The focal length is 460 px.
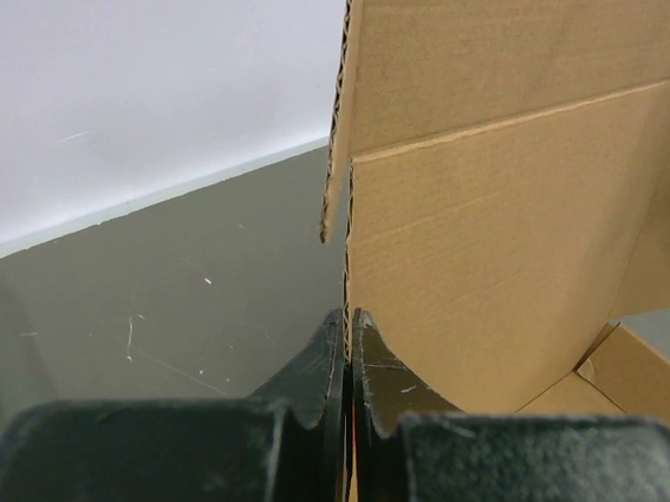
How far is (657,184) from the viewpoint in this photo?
0.927ft

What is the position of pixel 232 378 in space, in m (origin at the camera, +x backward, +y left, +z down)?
(-0.340, 0.076, 0.094)

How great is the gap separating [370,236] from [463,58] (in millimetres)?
60

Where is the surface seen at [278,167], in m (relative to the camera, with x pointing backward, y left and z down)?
(-0.541, 0.066, -0.097)

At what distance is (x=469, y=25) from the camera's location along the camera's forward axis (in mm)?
130

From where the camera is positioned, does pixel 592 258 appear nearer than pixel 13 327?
Yes

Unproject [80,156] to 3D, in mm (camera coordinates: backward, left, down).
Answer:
(-424, 231, -86)

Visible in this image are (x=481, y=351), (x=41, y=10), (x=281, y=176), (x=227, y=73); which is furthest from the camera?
(x=281, y=176)

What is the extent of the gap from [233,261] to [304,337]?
10.3 cm

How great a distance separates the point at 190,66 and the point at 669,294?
0.458 m

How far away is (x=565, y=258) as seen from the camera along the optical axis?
252 mm

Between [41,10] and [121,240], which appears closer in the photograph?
[41,10]

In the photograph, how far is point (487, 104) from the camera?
0.151 meters

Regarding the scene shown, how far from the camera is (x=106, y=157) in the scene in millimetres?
441

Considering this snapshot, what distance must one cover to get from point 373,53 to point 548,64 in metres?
0.078

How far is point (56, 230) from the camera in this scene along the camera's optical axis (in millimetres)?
425

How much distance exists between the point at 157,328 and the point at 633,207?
1.132 feet

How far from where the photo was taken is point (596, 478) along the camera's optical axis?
30 millimetres

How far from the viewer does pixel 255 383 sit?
1.114ft

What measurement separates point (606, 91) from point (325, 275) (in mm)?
280

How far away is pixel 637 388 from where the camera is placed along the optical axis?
344mm

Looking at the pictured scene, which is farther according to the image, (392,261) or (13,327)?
(13,327)

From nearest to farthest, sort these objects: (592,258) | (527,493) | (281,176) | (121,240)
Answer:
(527,493), (592,258), (121,240), (281,176)
